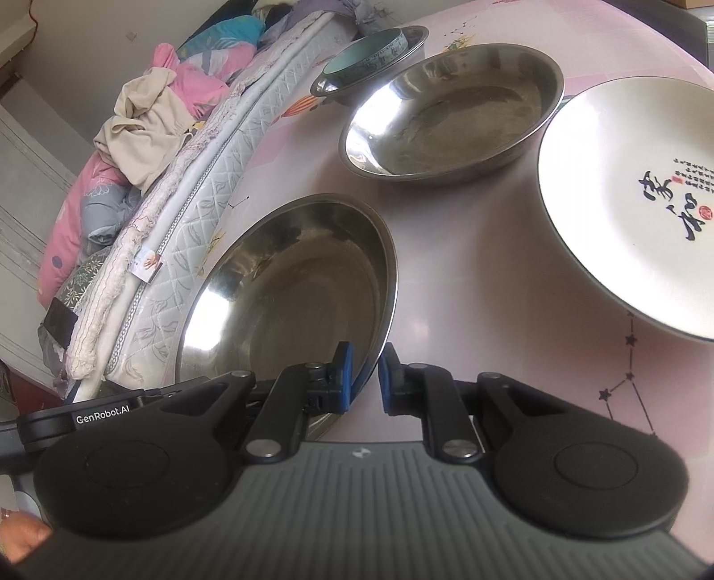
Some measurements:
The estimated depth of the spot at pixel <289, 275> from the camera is 23.4 centimeters.
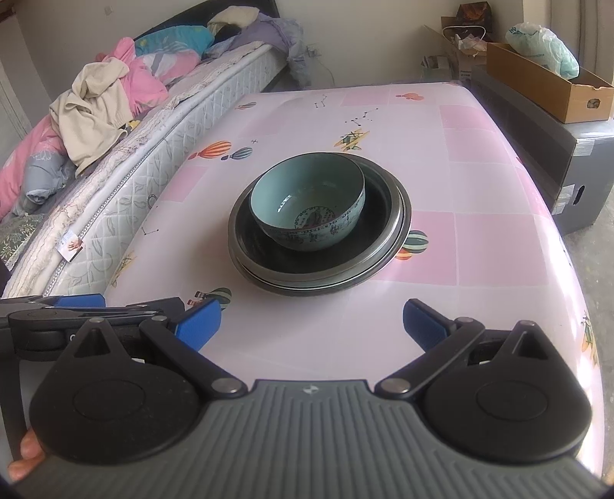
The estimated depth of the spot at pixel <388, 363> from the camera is 21.7 centimeters.
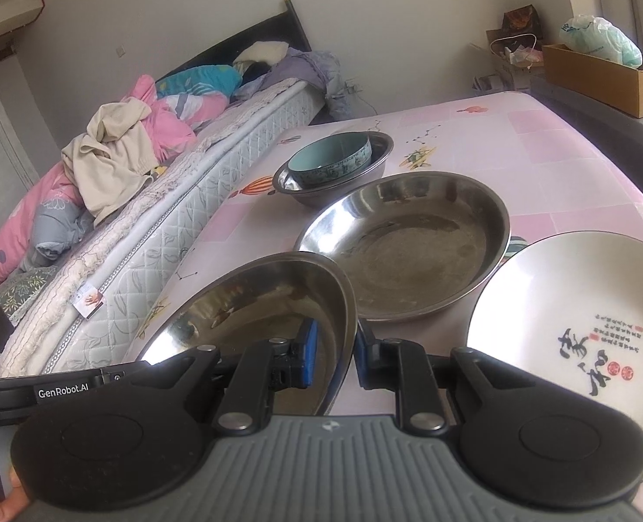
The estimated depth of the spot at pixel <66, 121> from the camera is 243.1 centimeters.
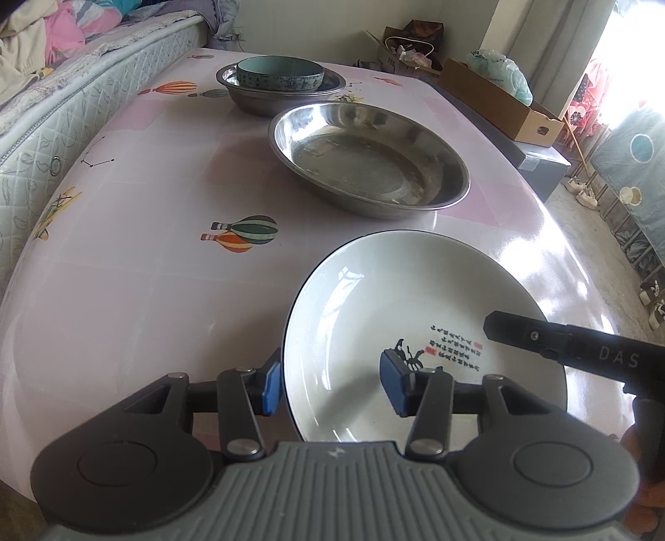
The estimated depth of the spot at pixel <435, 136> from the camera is 31.3 centimeters.
